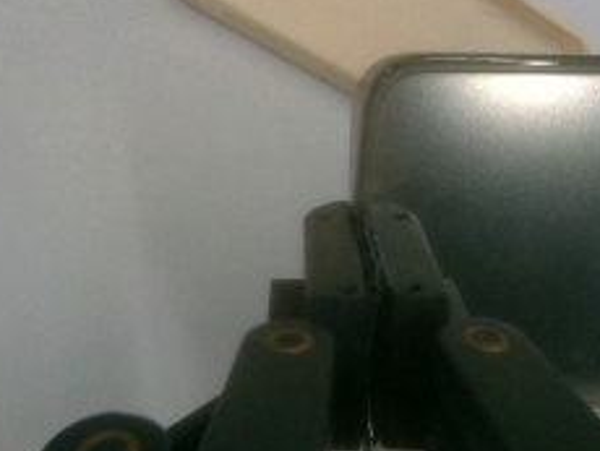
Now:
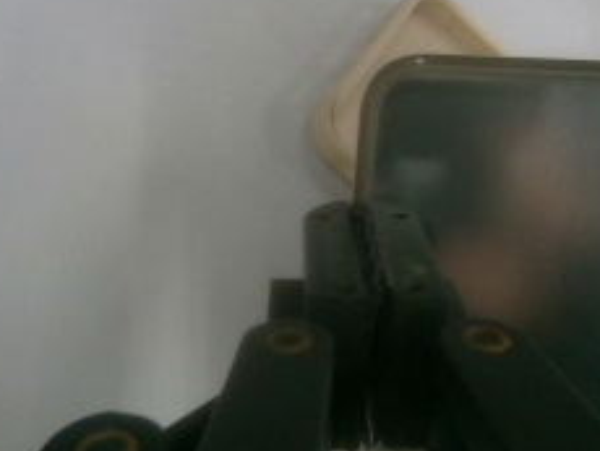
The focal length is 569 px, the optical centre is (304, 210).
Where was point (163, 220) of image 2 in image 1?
[41, 63]
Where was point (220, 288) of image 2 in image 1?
[103, 111]
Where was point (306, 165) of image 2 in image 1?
[170, 6]
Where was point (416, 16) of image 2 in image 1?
out of view
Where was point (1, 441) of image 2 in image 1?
out of view
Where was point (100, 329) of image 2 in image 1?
out of view
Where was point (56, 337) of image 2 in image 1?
out of view
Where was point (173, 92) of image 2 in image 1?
out of view
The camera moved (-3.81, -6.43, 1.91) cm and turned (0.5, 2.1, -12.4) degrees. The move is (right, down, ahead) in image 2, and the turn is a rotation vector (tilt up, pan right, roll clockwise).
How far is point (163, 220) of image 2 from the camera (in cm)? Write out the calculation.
In image 1: (41, 63)
Lens distortion: small
With the camera's turn undone = (41, 63) rotated by (-0.5, -2.1, 12.4) degrees = (54, 10)
Parallax in y = 10 − 220 = -210 px
Pixels from centre = 10 − 210 = -200 px
Depth = (focal length × move down − pixels from centre × move ahead) ÷ parallax = (569 × (-6.43) − (-200) × 1.91) ÷ (-210) = (-3658.67 − (-382)) ÷ (-210) = -3276.67 ÷ (-210) = 15.6 cm
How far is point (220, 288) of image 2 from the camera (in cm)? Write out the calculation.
In image 1: (103, 111)
Lens distortion: small
With the camera's turn undone = (103, 111) rotated by (-0.5, -2.1, 12.4) degrees = (106, 71)
Parallax in y = 71 − 288 = -217 px
Pixels from centre = 71 − 210 = -139 px
Depth = (focal length × move down − pixels from centre × move ahead) ÷ parallax = (569 × (-6.43) − (-139) × 1.91) ÷ (-217) = (-3658.67 − (-265.49)) ÷ (-217) = -3393.18 ÷ (-217) = 15.6 cm
